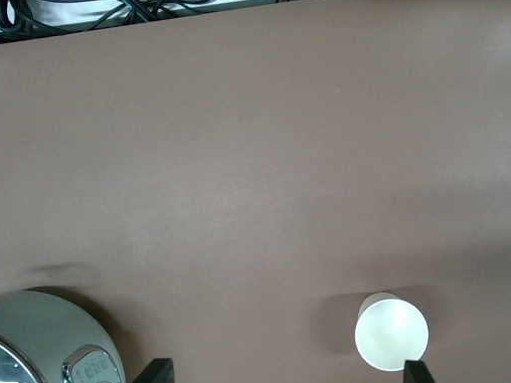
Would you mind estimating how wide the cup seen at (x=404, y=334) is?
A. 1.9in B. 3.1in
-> B. 3.1in
